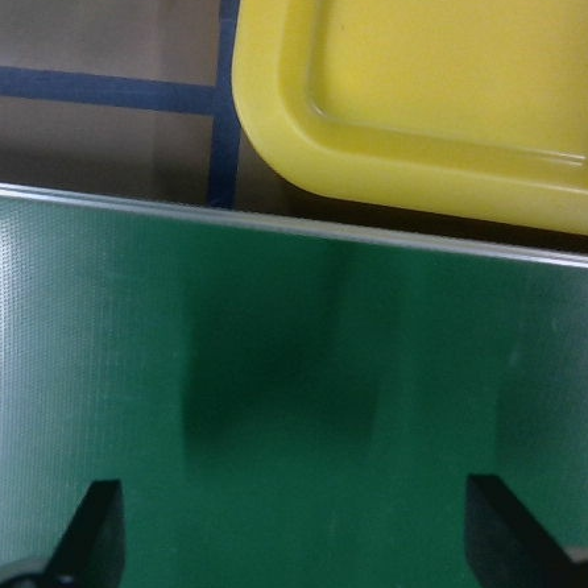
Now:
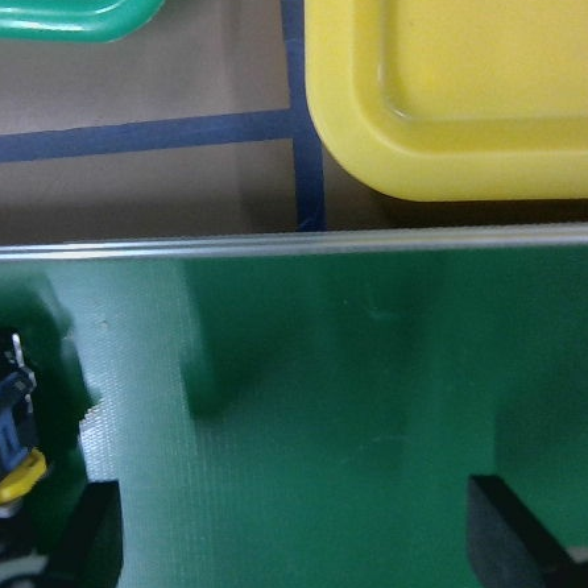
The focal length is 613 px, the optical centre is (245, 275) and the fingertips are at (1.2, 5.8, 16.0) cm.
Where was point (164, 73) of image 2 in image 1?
[94, 26]
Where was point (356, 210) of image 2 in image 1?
[263, 195]
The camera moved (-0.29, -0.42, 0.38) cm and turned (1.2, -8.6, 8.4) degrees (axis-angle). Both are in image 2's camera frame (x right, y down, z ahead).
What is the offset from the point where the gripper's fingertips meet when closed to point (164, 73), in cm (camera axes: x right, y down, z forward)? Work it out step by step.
In image 1: (94, 26)
Lens distortion: small
Without the rotation = (94, 26) rotated by (-1.2, 8.6, -8.4) degrees = (157, 65)
Parallax in y = 65 − 73 = -8 px, too small to triangulate
Depth by eye ≈ 21.4 cm
Right of the camera = (x − centre x) × depth / focal length = (164 − 245) × 21.4 / 613 = -2.8 cm
Down from the camera = (y − centre y) × depth / focal length = (73 − 275) × 21.4 / 613 = -7.1 cm
From the fingertips = (right, down, depth) − fingertips = (-2.8, -7.1, 21.4) − (1.2, 5.8, 16.0) = (-4.0, -12.9, 5.4) cm
If I closed now, would that point be between the fingertips? no
